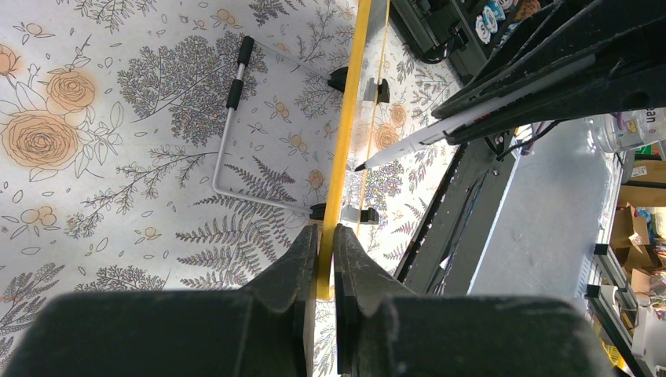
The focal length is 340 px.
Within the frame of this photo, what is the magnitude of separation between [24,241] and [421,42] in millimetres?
451

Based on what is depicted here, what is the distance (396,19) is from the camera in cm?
43.5

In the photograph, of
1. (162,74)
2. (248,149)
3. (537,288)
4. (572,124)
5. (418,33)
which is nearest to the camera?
(162,74)

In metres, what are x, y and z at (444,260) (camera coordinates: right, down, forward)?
(0.151, 0.094, 0.464)

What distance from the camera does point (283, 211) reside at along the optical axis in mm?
331

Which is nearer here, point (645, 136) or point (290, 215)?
point (290, 215)

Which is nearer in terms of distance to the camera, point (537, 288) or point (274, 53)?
point (274, 53)

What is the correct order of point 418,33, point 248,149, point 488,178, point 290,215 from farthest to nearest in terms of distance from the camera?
point 488,178, point 418,33, point 290,215, point 248,149

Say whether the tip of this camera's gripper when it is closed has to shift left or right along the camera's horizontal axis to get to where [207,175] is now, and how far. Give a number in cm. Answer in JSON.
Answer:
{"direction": "left", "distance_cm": 10.7}

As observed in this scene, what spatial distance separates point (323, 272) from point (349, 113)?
0.069 metres

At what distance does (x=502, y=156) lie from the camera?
562mm

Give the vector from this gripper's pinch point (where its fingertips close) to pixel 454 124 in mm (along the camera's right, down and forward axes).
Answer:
(64, -54, 26)

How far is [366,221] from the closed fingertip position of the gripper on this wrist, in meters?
0.209

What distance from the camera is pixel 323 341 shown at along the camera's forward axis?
1.138ft

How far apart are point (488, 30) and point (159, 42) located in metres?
0.432

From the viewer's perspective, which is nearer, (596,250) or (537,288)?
(537,288)

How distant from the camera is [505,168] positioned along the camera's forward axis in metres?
0.575

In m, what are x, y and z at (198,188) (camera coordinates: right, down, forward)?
(-0.116, -0.003, 0.286)

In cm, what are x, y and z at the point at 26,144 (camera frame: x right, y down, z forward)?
(-20.6, -3.2, 22.3)

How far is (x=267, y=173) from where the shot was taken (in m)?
0.324

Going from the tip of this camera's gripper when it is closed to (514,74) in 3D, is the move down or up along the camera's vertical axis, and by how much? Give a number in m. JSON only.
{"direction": "up", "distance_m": 0.073}

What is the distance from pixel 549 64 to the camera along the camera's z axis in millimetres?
146

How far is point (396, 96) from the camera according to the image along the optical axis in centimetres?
43.4

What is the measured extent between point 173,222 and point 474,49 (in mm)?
434

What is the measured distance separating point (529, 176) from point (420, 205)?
1.013ft

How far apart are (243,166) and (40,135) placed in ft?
0.473

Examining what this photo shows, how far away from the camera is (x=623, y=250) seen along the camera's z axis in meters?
2.605
